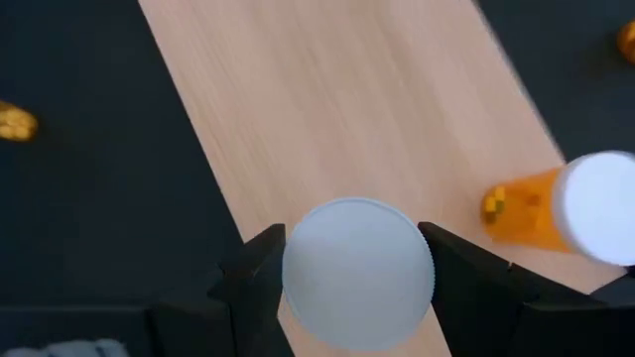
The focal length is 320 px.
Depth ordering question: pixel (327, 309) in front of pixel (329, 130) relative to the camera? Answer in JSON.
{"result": true}
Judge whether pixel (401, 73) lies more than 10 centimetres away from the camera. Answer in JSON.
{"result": true}
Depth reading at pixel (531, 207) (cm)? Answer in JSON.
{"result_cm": 14.8}
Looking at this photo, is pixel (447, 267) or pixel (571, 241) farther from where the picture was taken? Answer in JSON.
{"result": "pixel (571, 241)"}
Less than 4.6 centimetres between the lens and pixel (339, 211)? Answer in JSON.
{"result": false}
